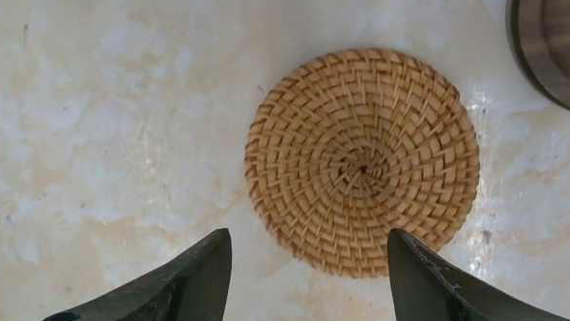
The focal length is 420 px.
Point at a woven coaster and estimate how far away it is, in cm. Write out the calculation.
Position in the image: (363, 148)
Endpoints: (257, 211), (466, 112)
Apparent size = √((466 − 257)² + (211 − 112)²) = 231 px
Real size ≈ 10.7 cm
Depth = focal length × real size / apparent size = 420 × 10.7 / 231 = 19.5 cm
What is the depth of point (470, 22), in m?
0.178
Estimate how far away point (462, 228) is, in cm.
19.9
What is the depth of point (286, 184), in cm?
20.1
